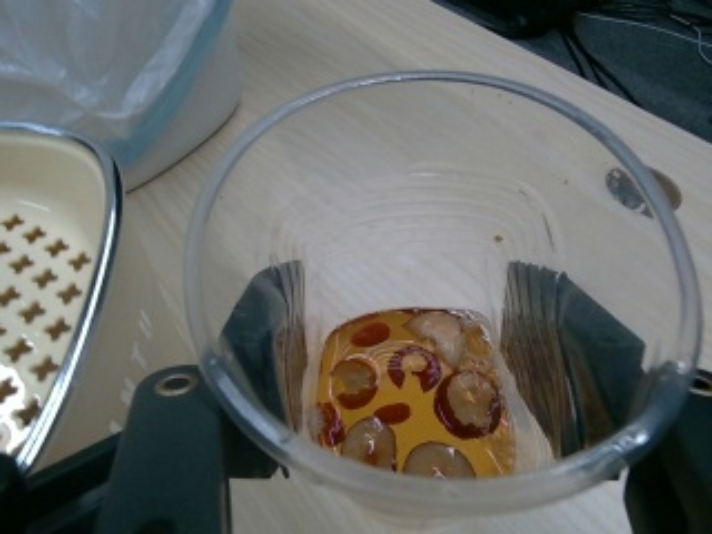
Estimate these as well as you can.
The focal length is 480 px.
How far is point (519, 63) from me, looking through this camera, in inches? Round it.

17 in

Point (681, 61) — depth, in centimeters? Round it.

158 cm

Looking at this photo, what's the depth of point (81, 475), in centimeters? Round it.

6 cm

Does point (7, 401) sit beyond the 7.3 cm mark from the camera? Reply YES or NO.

YES

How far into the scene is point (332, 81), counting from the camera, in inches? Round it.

16 in

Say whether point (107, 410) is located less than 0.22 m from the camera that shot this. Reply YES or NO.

YES

